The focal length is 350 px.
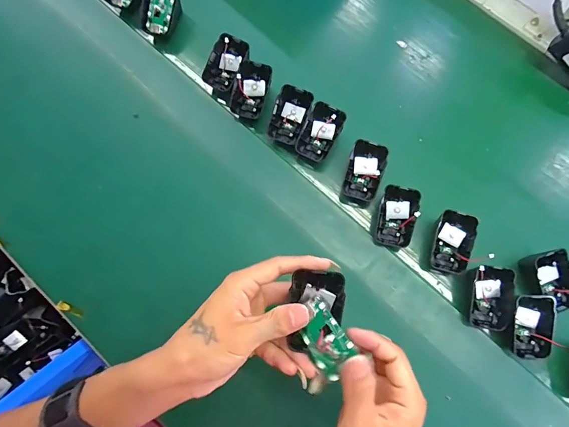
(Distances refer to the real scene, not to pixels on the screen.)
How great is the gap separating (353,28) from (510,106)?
0.916ft

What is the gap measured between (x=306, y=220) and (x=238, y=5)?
0.357 metres

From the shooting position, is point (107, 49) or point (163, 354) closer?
point (163, 354)

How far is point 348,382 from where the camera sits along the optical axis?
251 mm

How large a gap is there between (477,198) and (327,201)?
0.805 ft

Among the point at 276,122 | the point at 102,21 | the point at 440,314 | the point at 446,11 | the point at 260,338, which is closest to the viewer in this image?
the point at 260,338

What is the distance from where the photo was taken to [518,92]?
49.4cm

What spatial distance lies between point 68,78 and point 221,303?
41.5 cm

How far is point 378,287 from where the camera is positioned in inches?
15.16

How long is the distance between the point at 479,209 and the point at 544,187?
0.293 feet

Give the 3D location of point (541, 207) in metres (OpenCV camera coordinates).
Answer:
(0.362, -0.009, 0.451)

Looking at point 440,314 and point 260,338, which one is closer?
point 260,338

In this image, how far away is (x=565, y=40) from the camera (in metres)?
0.430

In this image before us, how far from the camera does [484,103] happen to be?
505 millimetres

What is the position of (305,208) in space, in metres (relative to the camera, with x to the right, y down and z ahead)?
(0.028, -0.006, 0.432)

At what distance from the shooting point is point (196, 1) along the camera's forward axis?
52.3 centimetres

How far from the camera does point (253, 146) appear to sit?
463 millimetres

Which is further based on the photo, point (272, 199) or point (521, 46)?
point (521, 46)

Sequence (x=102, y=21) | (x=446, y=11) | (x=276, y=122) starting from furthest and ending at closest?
(x=446, y=11) > (x=102, y=21) > (x=276, y=122)

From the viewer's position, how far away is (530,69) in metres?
0.499

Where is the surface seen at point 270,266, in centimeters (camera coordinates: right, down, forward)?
(-1.1, 4.4, 28.9)

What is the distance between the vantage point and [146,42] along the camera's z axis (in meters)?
0.483

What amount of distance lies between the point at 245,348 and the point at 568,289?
0.369m
